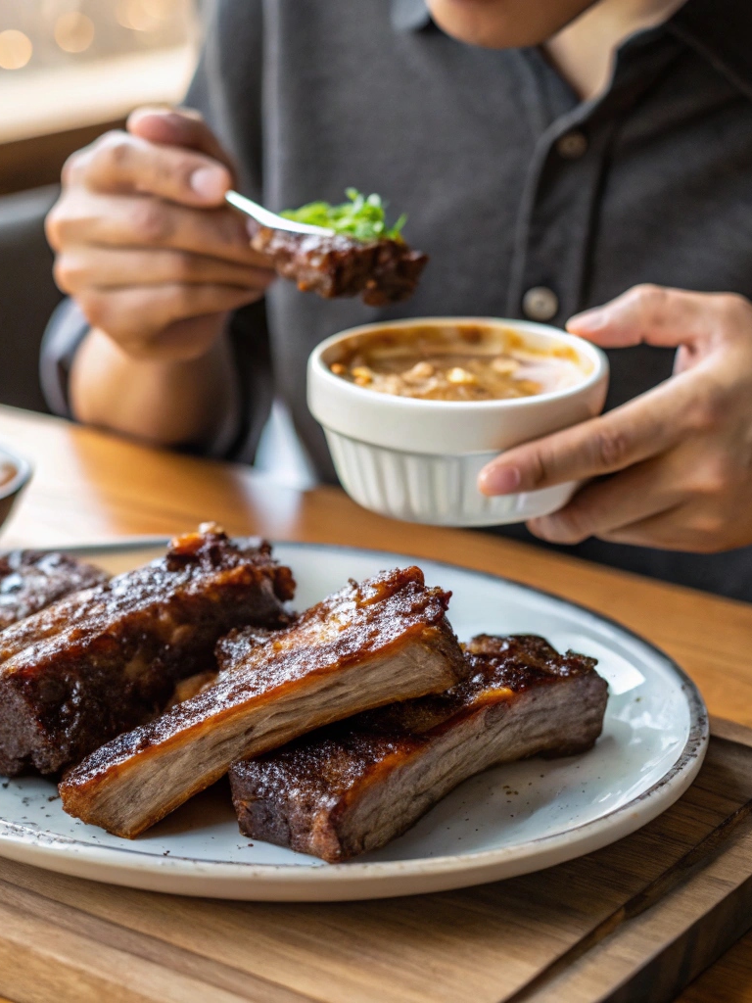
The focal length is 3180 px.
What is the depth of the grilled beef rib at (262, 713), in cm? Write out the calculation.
Opposite edges: (58, 788), (448, 604)
Physical size ~ 14.2 cm
Size in the image = sqrt((448 - 58)**2 + (788 - 604)**2) = 431 px
Distance from the camera = focal length * physical size / size in the image = 3180 * 14.2 / 431 = 104.8 cm
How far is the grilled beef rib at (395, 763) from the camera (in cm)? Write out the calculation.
Opposite edges: (240, 832), (597, 663)
Physical size ~ 13.0 cm
Size in the image = sqrt((597 - 240)**2 + (832 - 663)**2) = 395 px
Distance from the camera = focal length * physical size / size in the image = 3180 * 13.0 / 395 = 104.7 cm
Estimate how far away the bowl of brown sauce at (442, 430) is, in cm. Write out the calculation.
Opposite edges: (307, 402), (604, 402)
Physical size ~ 10.7 cm
Size in the image = 604 - 307 = 297 px
Distance from the camera = focal length * physical size / size in the image = 3180 * 10.7 / 297 = 114.6 cm
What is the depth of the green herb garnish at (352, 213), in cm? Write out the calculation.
Opposite edges: (286, 209), (396, 239)
Physical size ~ 4.4 cm
Size in the image = sqrt((396 - 286)**2 + (239 - 209)**2) = 114 px
Distance from the camera = focal length * physical size / size in the image = 3180 * 4.4 / 114 = 122.7 cm
